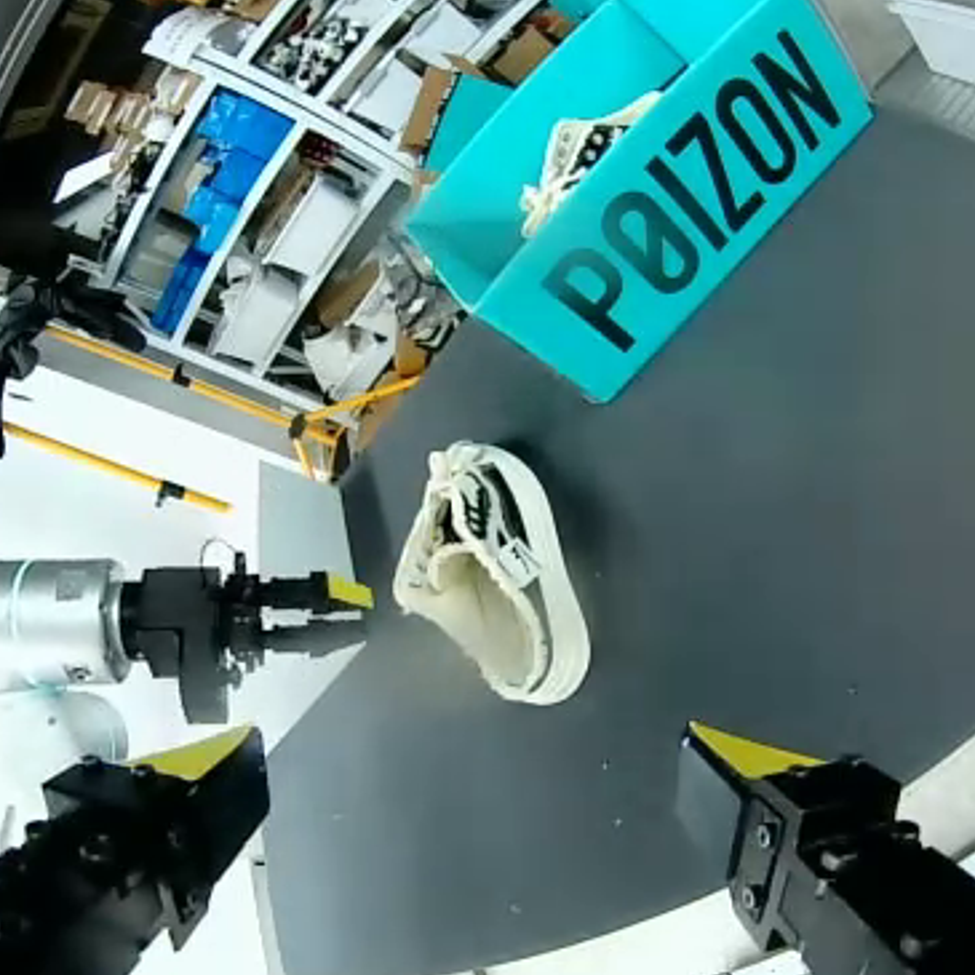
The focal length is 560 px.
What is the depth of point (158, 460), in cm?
204.6
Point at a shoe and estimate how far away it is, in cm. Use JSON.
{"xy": [484, 572], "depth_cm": 42.1}
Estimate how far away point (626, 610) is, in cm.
39.5
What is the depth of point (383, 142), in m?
1.734
